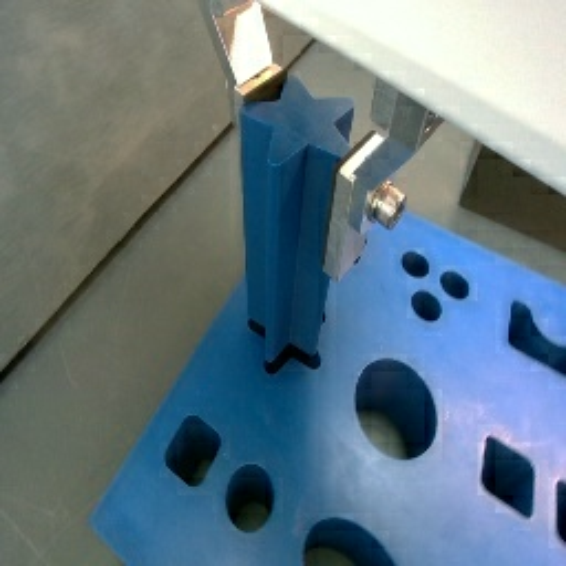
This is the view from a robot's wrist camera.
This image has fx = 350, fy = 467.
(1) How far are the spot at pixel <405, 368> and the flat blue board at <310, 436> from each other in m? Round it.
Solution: 0.06 meters
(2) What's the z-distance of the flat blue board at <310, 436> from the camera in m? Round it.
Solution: 0.17 meters
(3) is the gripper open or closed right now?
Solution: closed on a star-shaped peg
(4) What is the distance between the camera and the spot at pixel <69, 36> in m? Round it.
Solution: 0.28 meters
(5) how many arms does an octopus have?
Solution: An octopus has eight arms.
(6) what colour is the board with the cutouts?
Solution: blue
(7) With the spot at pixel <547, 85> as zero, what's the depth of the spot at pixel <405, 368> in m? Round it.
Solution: 0.13 meters
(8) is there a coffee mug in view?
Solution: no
